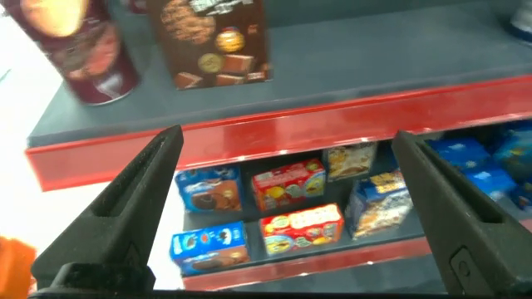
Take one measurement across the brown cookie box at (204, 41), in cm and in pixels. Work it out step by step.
Actual size ≈ 8.6 cm
Edge pixels: (160, 45), (267, 37)
Apparent size = √((267 − 160)² + (45 − 37)²) = 107 px
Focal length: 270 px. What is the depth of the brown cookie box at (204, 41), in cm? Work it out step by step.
Distance from the camera = focal length × actual size / apparent size = 270 × 8.6 / 107 = 21.7 cm
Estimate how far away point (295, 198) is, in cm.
59.7
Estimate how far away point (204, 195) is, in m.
0.559
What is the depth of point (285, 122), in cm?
23.5
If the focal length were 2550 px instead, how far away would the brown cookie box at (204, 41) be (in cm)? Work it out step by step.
Distance from the camera = focal length × actual size / apparent size = 2550 × 8.6 / 107 = 205.0 cm
